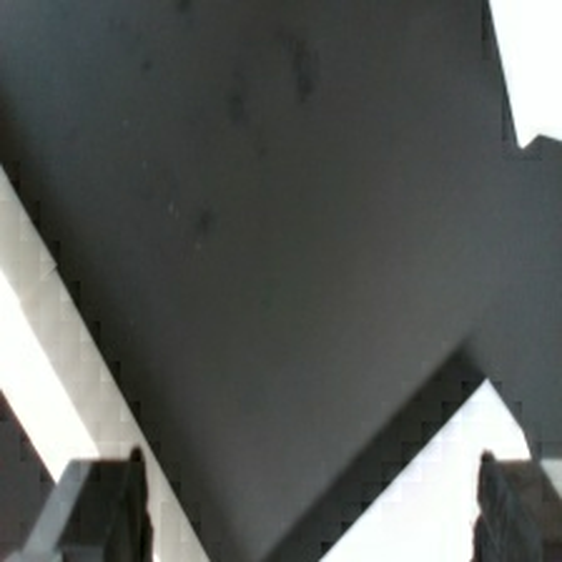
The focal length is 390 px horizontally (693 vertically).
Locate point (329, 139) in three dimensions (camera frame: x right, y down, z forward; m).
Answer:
(0.021, -0.035, 0.181)

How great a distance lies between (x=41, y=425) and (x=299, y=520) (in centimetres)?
12.5

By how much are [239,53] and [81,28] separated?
6.7cm

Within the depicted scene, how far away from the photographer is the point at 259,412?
201 millimetres

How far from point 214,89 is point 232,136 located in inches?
0.54

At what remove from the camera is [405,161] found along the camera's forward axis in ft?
0.604

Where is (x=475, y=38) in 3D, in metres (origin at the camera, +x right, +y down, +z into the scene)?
(0.085, -0.059, 0.177)

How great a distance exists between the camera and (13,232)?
0.166 meters

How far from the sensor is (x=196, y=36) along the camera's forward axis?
171 mm

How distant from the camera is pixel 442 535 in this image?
18.2cm

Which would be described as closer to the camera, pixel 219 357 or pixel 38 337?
pixel 38 337

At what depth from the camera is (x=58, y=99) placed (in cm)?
17.2

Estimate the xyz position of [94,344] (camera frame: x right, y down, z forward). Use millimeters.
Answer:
(-91, 18, 190)

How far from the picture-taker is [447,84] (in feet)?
0.588

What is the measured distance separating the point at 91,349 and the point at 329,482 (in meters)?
0.124

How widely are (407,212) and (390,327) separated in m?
0.033

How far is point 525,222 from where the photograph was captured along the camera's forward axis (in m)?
0.192

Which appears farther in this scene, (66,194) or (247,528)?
(247,528)

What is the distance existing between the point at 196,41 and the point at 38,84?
0.069 meters

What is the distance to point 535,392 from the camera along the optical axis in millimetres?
207
